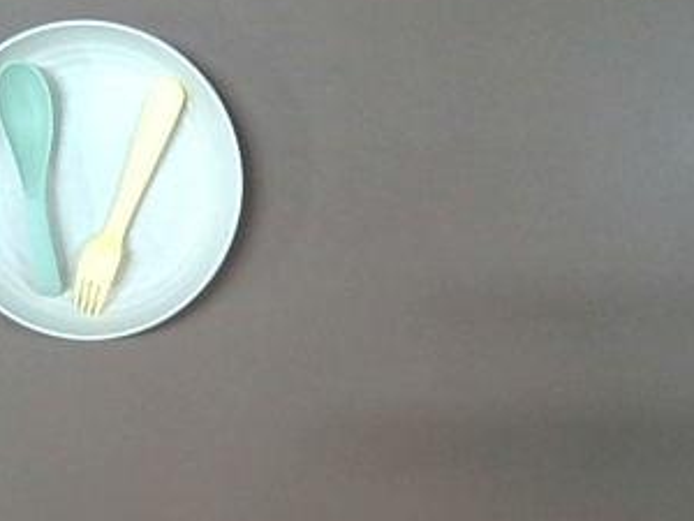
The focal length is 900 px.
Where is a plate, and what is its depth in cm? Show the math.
Pixel: (100, 68)
Edges: (86, 21), (86, 339)
Apparent size = 339 - 21 = 318 px
True size ≈ 20.1 cm
Depth = focal length · true size / apparent size = 900 · 20.1 / 318 = 56.9 cm
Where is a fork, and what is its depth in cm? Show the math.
Pixel: (100, 260)
Edges: (81, 309), (171, 80)
Apparent size = √((171 - 81)² + (309 - 80)²) = 246 px
True size ≈ 15.8 cm
Depth = focal length · true size / apparent size = 900 · 15.8 / 246 = 57.8 cm
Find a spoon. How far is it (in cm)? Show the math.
Pixel: (24, 93)
Edges: (16, 63), (61, 293)
Apparent size = √((61 - 16)² + (293 - 63)²) = 234 px
True size ≈ 14.7 cm
Depth = focal length · true size / apparent size = 900 · 14.7 / 234 = 56.5 cm
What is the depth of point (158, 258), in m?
0.589
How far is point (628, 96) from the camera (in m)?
0.564
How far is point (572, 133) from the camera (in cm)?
56.8
